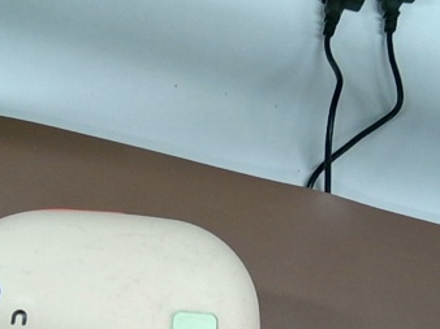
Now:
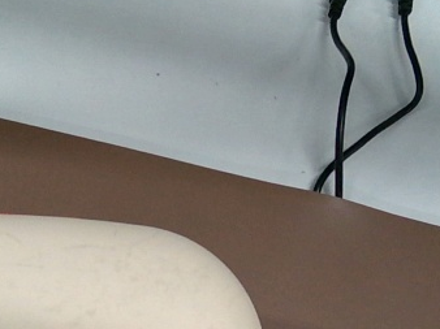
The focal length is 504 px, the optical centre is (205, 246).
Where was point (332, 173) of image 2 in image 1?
[322, 172]
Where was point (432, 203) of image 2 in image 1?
[408, 197]
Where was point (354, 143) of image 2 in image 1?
[342, 146]
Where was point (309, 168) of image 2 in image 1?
[303, 167]
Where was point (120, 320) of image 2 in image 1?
[157, 289]
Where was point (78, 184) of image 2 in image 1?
[111, 180]
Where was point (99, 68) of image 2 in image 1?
[126, 80]
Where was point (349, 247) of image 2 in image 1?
[335, 235]
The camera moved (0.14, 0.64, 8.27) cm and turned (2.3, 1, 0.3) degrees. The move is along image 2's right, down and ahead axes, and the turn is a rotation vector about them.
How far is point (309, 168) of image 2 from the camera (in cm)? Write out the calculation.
In image 1: (303, 167)
Lens distortion: small
Without the rotation = (303, 167) rotated by (-2.3, -1, -0.3) degrees = (293, 187)
Shift in y = 187 - 168 = 19 px
Pixels from centre = 187 - 246 = -59 px
Depth = (focal length · move down - pixels from centre · move ahead) / shift = (504 · 0.64 - (-59) · 8.27) / 19 = (322.56 - (-487.93)) / 19 = 810.49 / 19 = 42.7 cm
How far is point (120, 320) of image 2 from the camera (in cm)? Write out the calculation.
In image 1: (157, 289)
Lens distortion: small
Without the rotation = (157, 289) rotated by (-2.3, -1, -0.3) degrees = (148, 310)
Shift in x = 148 - 120 = 28 px
Pixels from centre = 148 - 205 = -57 px
Depth = (focal length · move right - pixels from centre · move ahead) / shift = (504 · 0.14 - (-57) · 8.27) / 28 = (70.56 - (-471.39)) / 28 = 541.95 / 28 = 19.4 cm
